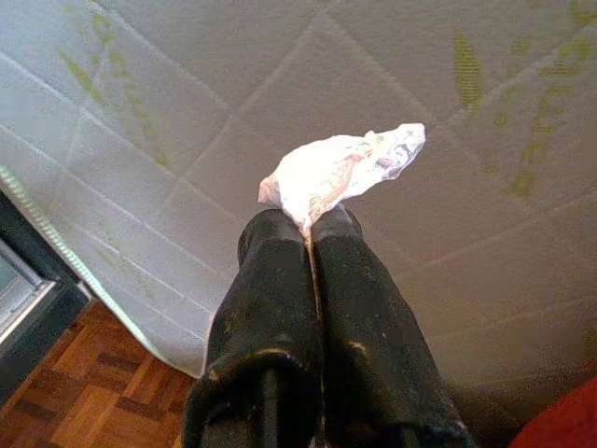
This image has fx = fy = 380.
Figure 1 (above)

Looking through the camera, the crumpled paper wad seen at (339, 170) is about 3.6 inches away.
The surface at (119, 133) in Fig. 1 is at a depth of 12.0 inches.
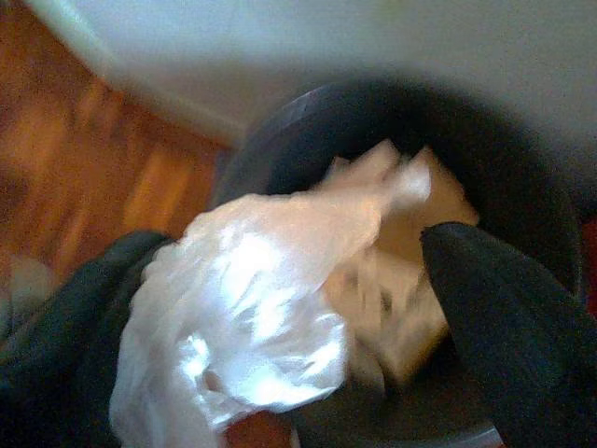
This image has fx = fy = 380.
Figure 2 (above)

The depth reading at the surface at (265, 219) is 3.6 inches.
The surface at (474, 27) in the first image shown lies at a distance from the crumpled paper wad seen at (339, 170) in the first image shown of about 5.2 inches.
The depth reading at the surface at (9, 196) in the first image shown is 17.8 inches.
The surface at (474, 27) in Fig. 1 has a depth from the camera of 6.8 inches.
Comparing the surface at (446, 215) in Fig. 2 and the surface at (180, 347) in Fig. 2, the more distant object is the surface at (446, 215) in Fig. 2.
